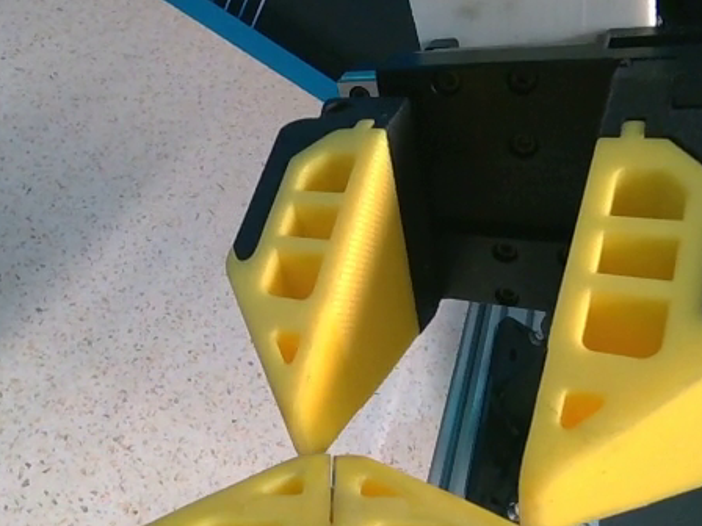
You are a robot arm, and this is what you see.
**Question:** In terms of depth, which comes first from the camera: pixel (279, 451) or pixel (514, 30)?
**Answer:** pixel (514, 30)

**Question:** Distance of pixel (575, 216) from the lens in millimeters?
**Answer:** 143

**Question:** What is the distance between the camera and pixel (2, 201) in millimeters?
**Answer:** 415

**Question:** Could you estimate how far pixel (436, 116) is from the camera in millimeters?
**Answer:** 141

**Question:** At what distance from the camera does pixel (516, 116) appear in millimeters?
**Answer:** 134

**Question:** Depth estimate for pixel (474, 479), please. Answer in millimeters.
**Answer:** 454

